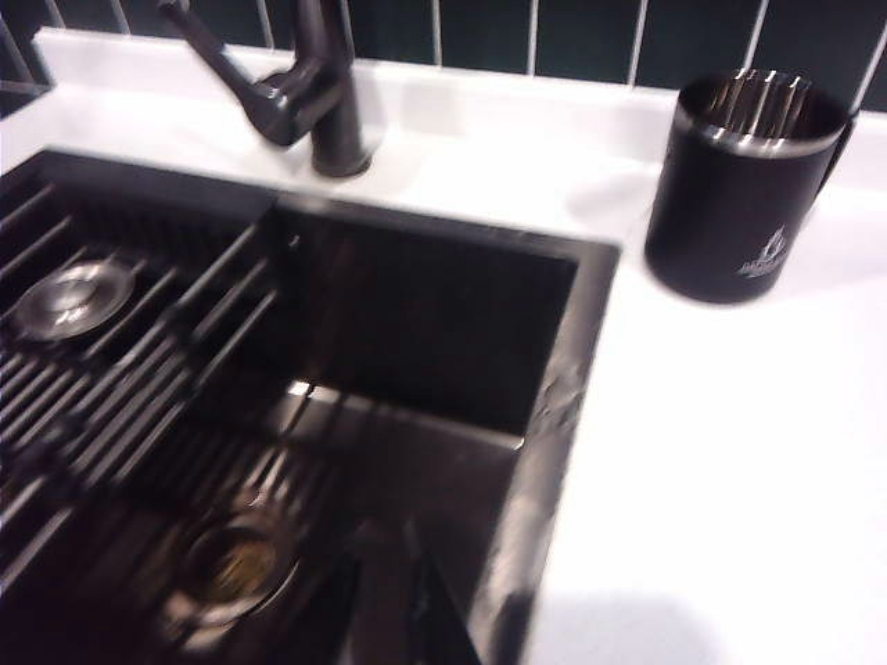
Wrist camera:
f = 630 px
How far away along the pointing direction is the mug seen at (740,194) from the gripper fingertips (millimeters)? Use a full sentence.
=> The remaining forward travel before the fingers are even with the mug seen at (740,194) is 256 mm.
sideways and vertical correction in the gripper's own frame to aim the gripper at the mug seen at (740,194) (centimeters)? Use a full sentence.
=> Aligning the claw with the mug seen at (740,194) in the tool frame takes 15.3 cm right and 2.9 cm down.
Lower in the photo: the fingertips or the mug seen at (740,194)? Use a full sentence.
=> In the photo, the fingertips appear lower than the mug seen at (740,194).
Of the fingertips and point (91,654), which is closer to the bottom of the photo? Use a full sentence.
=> Point (91,654) is closer to the bottom edge than the fingertips.
